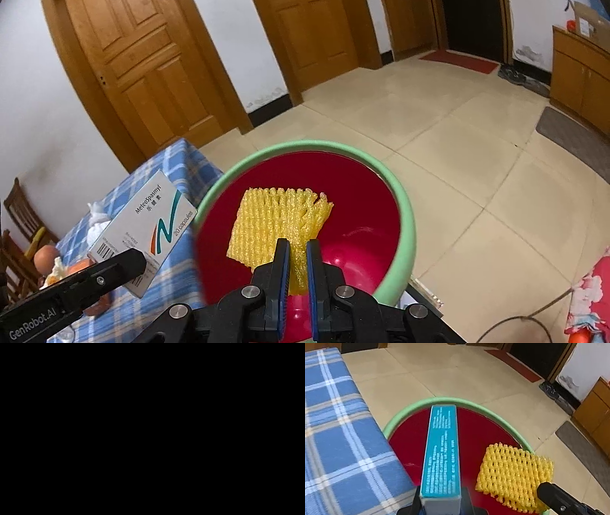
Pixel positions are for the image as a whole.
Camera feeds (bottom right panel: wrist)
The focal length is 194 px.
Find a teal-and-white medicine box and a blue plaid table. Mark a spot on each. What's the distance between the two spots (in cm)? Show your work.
Teal-and-white medicine box: pixel (441, 454), depth ~ 10.6 cm
Blue plaid table: pixel (322, 435), depth ~ 17.7 cm
Difference across the image ~ 13.1 cm
Depth difference = 17.7 - 10.6 = 7.1 cm
Distance = sqrt(difference across the image**2 + depth difference**2) = sqrt(13.1**2 + 7.1**2) = 14.9 cm
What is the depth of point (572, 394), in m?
2.00
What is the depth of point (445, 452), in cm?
10.6
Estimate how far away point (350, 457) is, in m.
0.17
